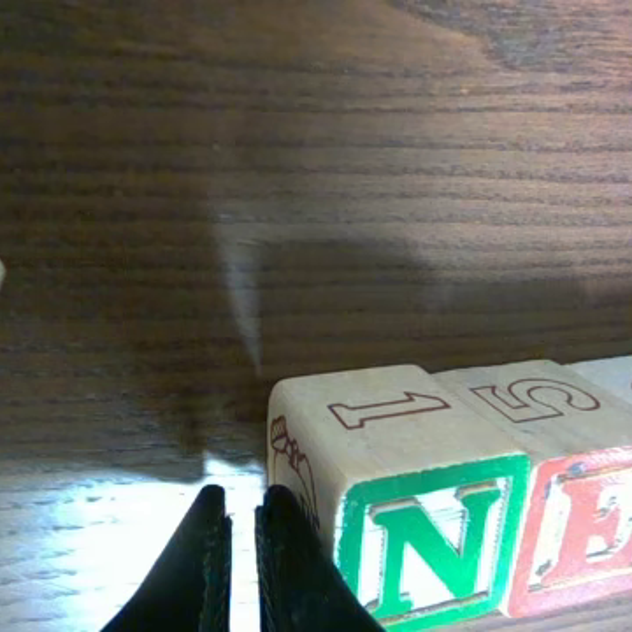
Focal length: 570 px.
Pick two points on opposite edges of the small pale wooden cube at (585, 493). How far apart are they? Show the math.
Actual size ~ 4.0 cm
Edge pixels: (548, 362), (614, 592)
Size in pixels = sqrt((614 - 548)**2 + (592 - 362)**2) = 239 px
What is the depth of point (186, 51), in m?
0.079
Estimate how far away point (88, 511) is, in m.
0.099
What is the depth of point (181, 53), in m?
0.079
